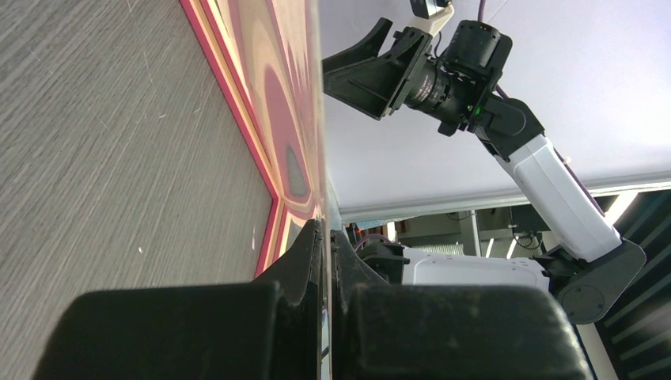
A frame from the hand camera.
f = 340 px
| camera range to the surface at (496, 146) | 16.5 in |
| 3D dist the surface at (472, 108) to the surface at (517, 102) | 2.0 in |
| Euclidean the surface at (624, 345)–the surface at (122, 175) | 163.1 in |
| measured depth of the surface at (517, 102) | 16.1 in |
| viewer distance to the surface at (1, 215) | 5.3 in |
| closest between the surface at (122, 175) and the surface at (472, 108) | The surface at (122, 175) |
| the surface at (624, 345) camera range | 118.7 in |
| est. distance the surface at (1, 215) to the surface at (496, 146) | 17.4 in |
